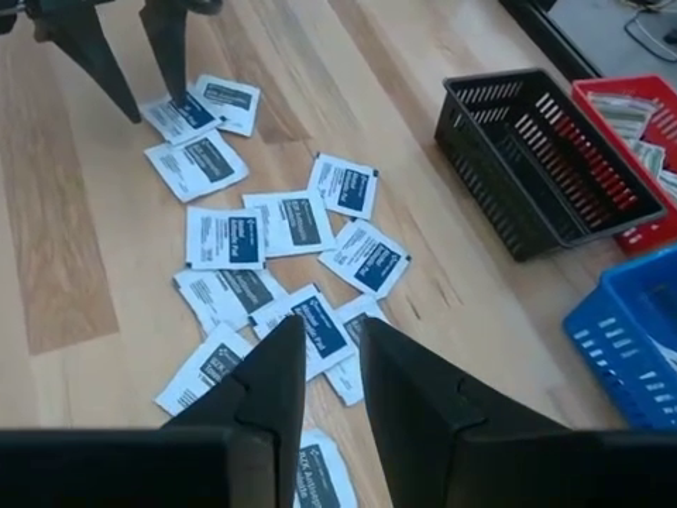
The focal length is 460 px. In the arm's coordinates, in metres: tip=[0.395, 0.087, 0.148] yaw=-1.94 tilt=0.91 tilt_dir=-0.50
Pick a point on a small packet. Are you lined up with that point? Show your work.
Small packet: at (224, 232)
Going straight down, the gripper lands at: (257, 441)
Offset right in the picture: about -0.027 m
Offset up in the picture: about 0.128 m
Picture right, in the arm's axes = (cos(yaw), sin(yaw)) = (cos(-1.94), sin(-1.94)) = (-0.361, -0.933)
Picture up, in the arm's axes = (-sin(yaw), cos(yaw)) = (0.933, -0.361)
Move = offset right * picture right + offset up * picture up = -0.027 * (-0.361, -0.933) + 0.128 * (0.933, -0.361) = (0.129, -0.021) m
Goal = tip + move = (0.395, 0.087) + (0.129, -0.021) = (0.524, 0.066) m
Length of the move = sqrt(0.129^2 + (-0.021)^2) = 0.131 m
Lined up (within 0.02 m)? 0.131 >= 0.02, so no
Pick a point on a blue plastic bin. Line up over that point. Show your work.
Blue plastic bin: at (663, 302)
Going straight down, the gripper lands at: (257, 441)
Offset right in the picture: about 0.303 m
Offset up in the picture: about 0.107 m
Picture right, in the arm's axes = (cos(yaw), sin(yaw)) = (cos(-1.94), sin(-1.94)) = (-0.361, -0.933)
Picture up, in the arm's axes = (-sin(yaw), cos(yaw)) = (0.933, -0.361)
Move = offset right * picture right + offset up * picture up = 0.303 * (-0.361, -0.933) + 0.107 * (0.933, -0.361) = (-0.010, -0.321) m
Goal = tip + move = (0.395, 0.087) + (-0.010, -0.321) = (0.385, -0.234) m
Length of the move = sqrt((-0.010)^2 + (-0.321)^2) = 0.321 m
Lined up before moving (within 0.02 m)? 0.321 >= 0.02, so no
